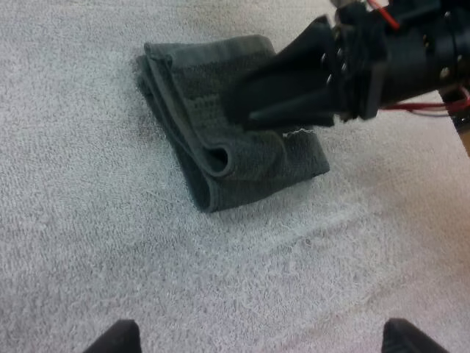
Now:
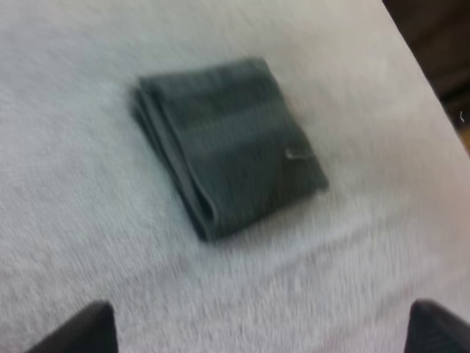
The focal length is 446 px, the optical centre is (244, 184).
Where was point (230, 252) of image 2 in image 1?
[227, 229]
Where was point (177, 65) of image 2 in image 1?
[185, 38]
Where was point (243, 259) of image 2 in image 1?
[240, 237]
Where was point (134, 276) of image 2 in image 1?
[135, 245]
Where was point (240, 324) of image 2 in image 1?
[235, 299]
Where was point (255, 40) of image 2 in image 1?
[263, 20]
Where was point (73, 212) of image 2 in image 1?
[76, 177]
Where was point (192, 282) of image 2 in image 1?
[191, 255]
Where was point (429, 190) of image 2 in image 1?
[424, 182]
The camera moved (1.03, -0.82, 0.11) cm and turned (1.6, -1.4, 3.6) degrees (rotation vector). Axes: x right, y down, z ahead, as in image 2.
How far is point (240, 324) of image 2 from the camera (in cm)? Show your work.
Same point in image 1: (235, 299)
Lens distortion: small
Corrected for the turn = (235, 299) rotated by (-1.6, 1.4, -3.6) degrees = (254, 312)
Parallax in x = 254 − 240 = 14 px
Pixels from centre = 254 − 244 = 10 px
Depth = (focal length × move right − pixels from centre × move ahead) ÷ parallax = (446 × 1.03 − 10 × 0.11) ÷ 14 = (459.38 − 1.1) ÷ 14 = 458.28 ÷ 14 = 32.7 cm
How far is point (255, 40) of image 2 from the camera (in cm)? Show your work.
Same point in image 1: (263, 20)
Lens distortion: small
Corrected for the turn = (263, 20) rotated by (-1.6, 1.4, -3.6) degrees = (264, 33)
Parallax in x = 264 − 255 = 9 px, too small to triangulate
Depth ≈ 48.6 cm
